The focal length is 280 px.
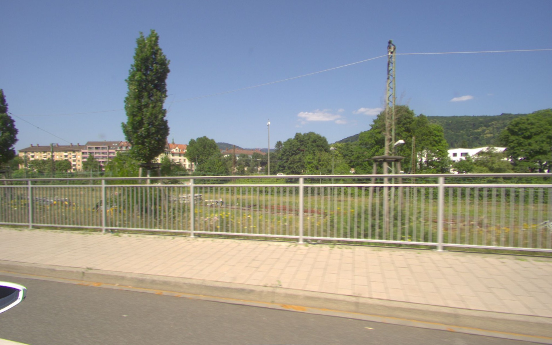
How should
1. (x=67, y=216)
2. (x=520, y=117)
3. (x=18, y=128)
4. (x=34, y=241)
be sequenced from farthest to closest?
1. (x=520, y=117)
2. (x=18, y=128)
3. (x=67, y=216)
4. (x=34, y=241)

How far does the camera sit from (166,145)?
907 centimetres

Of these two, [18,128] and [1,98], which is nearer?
[1,98]

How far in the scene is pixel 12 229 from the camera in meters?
7.48

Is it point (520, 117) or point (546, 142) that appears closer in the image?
point (546, 142)

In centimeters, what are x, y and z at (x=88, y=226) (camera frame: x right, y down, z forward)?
(-466, 116, 701)

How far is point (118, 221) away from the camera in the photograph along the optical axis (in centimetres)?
810

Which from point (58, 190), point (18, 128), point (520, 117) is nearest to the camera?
point (58, 190)

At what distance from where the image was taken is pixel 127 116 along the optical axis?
8.72m

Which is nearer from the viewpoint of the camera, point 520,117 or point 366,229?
point 366,229

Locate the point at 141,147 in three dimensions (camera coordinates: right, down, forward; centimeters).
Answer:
(-405, -87, 850)

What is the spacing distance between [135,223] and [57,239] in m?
1.59

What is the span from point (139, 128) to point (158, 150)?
2.62ft

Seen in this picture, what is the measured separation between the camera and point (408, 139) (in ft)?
254

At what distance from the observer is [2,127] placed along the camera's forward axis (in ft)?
34.6

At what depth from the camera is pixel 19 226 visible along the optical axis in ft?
25.7

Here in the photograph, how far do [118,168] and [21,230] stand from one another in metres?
2.68

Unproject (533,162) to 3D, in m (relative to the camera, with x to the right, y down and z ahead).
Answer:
(59.47, -3.45, 65.37)

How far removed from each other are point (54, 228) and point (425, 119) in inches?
3309

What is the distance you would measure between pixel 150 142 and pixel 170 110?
3.61 ft

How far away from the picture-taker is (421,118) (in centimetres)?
7707

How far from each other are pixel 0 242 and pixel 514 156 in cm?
9104

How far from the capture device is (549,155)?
63.8m
